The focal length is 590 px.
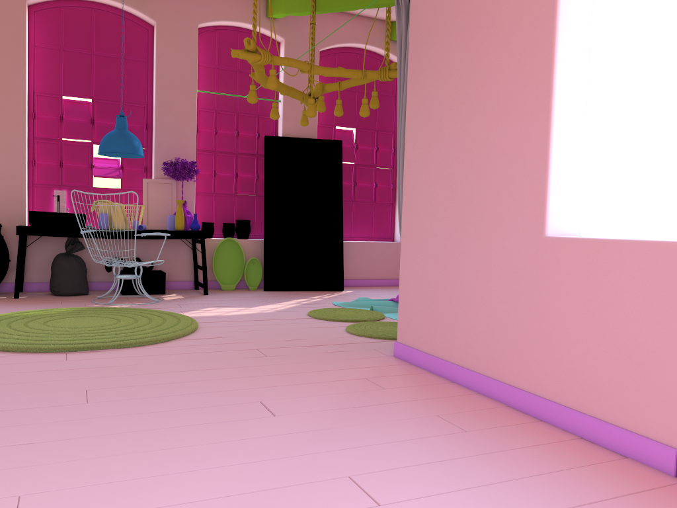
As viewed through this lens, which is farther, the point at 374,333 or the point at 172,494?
the point at 374,333

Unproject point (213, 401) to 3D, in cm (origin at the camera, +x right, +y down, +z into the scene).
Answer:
(-66, 74, 309)

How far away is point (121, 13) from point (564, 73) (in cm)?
660

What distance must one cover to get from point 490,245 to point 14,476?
2.53 meters

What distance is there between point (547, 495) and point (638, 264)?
3.41 feet

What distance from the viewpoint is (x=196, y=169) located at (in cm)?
763

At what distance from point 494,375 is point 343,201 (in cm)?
617

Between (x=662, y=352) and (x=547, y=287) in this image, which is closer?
(x=662, y=352)

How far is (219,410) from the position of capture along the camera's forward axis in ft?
9.66

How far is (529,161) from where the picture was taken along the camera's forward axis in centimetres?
306

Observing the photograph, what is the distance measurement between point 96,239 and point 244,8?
3759 millimetres

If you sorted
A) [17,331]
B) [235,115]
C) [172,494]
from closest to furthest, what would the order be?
[172,494] → [17,331] → [235,115]

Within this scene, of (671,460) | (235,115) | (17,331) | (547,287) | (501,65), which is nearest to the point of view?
(671,460)

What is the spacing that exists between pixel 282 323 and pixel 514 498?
3669 millimetres

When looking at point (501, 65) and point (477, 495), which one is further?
point (501, 65)

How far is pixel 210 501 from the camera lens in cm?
198

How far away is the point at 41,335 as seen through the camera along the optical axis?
4.39 meters

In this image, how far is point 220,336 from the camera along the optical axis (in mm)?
4829

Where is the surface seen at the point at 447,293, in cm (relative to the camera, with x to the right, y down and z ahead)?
(69, 21, 372)

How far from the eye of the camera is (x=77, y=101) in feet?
25.0

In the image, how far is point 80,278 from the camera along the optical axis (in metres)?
7.01

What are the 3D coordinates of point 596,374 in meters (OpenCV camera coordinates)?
(1.17, 0.51, 2.66)

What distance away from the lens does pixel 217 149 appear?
8.34 metres
